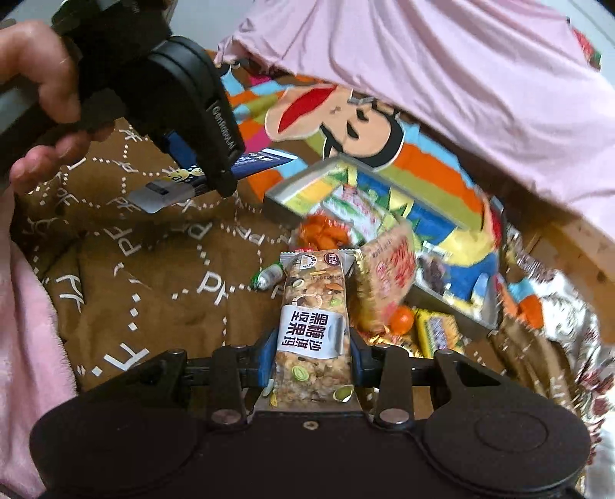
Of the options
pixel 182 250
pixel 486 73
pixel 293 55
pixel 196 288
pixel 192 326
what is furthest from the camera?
pixel 293 55

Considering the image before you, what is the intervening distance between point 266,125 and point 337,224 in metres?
0.327

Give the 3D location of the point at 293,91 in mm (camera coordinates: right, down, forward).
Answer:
(-40, -390, 560)

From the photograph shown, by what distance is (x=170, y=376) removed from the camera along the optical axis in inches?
2.76

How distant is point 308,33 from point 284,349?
993 mm

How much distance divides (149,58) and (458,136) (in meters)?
0.739

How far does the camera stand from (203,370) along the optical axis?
0.273 ft

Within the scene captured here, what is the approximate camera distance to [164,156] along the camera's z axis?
330 mm

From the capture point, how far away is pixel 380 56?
66.3 cm

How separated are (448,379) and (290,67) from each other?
36.40 inches

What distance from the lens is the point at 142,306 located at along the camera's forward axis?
0.146 metres

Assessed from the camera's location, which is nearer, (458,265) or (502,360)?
(502,360)

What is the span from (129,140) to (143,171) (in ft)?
0.195

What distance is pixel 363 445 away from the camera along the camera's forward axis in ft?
0.157

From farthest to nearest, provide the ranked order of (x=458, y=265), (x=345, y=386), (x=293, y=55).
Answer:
(x=293, y=55)
(x=458, y=265)
(x=345, y=386)

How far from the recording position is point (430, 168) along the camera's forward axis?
57.9 centimetres

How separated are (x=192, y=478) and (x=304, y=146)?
541 mm

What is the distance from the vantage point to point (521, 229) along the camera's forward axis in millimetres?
709

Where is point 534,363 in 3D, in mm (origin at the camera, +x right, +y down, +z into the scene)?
(270, 119, 254)

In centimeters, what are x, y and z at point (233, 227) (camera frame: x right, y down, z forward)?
(-8.4, -4.1, 30.0)

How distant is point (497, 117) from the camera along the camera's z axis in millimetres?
543

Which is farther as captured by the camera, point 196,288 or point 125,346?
point 196,288

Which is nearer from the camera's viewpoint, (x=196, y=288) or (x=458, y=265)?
(x=196, y=288)
